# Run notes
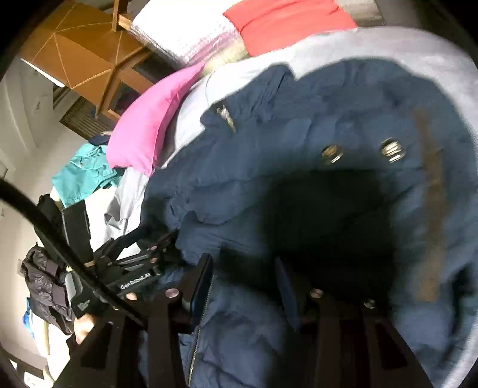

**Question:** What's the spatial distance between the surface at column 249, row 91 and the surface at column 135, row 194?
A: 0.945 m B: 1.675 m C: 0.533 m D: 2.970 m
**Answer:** C

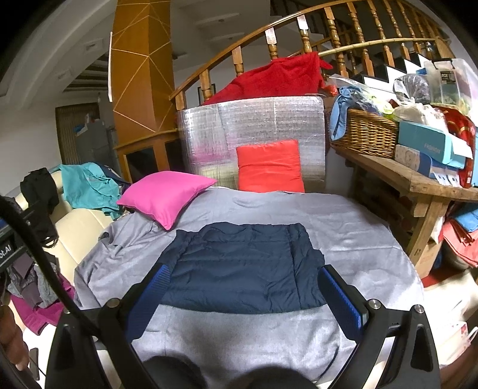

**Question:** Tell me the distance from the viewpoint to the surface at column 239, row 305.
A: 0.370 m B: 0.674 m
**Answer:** A

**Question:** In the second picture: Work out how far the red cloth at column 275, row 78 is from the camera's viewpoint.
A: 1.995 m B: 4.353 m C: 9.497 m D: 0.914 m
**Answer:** D

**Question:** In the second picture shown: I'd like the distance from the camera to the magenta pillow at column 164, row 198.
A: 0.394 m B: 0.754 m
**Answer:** B

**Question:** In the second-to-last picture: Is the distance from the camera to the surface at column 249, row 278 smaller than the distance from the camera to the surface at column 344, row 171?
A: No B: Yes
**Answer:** A

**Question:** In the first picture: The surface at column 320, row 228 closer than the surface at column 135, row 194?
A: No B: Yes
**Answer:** B

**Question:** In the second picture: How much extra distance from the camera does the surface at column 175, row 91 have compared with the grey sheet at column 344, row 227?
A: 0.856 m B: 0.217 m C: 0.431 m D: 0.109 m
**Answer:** C

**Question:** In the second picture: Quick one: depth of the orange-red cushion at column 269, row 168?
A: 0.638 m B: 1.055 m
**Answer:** B

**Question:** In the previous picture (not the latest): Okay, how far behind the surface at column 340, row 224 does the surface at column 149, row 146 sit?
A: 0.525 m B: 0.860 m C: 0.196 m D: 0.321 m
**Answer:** D

